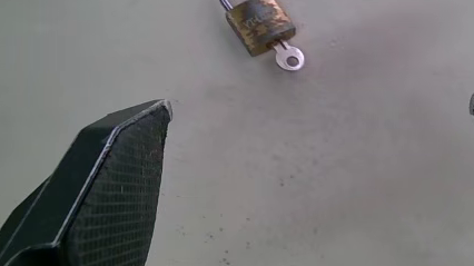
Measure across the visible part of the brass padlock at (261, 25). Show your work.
Physical span: about 2.4 cm
Endpoints: (241, 40), (283, 10)
Apparent span = sqrt((283 - 241)^2 + (40 - 10)^2) = 52 px
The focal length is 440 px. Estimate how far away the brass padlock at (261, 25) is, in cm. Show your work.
Distance = focal length * physical span / apparent span = 440 * 2.4 / 52 = 20.3 cm
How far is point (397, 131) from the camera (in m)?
0.17
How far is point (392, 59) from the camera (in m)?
0.19
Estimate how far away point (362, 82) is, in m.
0.19
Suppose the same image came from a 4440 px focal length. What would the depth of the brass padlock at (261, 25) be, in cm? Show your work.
Distance = focal length * physical span / apparent span = 4440 * 2.4 / 52 = 204.9 cm
